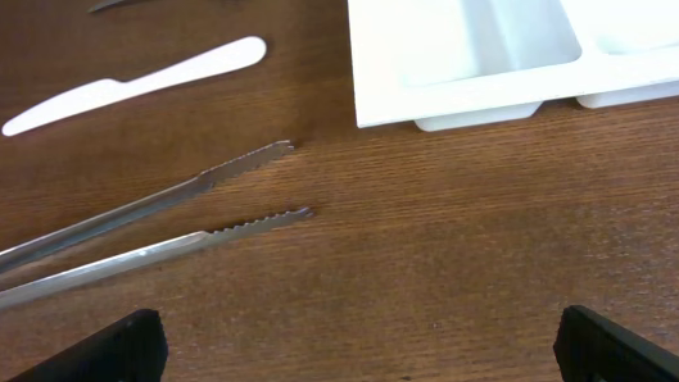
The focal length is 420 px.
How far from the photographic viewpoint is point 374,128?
21.6 cm

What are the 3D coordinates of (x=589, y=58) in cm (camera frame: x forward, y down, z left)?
(15.8, -5.3, -10.0)

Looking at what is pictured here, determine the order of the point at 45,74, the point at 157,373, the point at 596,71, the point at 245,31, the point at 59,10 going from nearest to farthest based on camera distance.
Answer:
the point at 157,373 < the point at 596,71 < the point at 245,31 < the point at 45,74 < the point at 59,10

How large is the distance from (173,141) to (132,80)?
6.4 cm

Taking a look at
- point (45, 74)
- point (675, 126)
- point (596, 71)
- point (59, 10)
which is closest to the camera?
point (596, 71)

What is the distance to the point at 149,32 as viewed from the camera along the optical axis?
0.291 meters

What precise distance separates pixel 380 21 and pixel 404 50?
0.189 ft

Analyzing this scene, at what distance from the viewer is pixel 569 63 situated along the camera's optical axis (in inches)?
6.25

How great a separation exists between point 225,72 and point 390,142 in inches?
4.61

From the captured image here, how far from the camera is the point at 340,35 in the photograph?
0.825 ft

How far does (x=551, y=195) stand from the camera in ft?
0.592

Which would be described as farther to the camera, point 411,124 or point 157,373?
point 411,124

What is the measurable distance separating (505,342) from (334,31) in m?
0.196

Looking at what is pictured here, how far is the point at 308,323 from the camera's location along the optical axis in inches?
7.07

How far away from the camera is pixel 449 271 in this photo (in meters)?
0.176

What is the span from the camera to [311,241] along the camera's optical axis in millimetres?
196

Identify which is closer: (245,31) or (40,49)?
(245,31)

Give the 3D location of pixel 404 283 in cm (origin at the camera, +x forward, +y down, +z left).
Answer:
(17.8, 4.0, -2.8)

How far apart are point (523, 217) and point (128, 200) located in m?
0.200

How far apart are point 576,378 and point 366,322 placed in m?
0.098

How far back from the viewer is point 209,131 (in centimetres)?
23.9

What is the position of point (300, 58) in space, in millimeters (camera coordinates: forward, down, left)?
(250, -80, 23)

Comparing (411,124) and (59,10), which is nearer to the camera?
(411,124)
